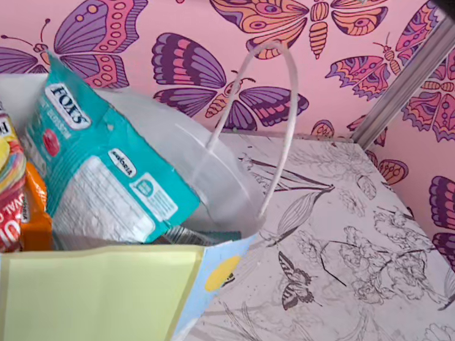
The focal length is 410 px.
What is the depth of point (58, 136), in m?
0.26
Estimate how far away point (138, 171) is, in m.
0.24
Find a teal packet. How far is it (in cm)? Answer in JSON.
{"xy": [119, 195], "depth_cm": 23.4}
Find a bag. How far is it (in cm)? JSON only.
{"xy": [94, 313], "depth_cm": 21.9}
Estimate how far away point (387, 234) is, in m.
0.75
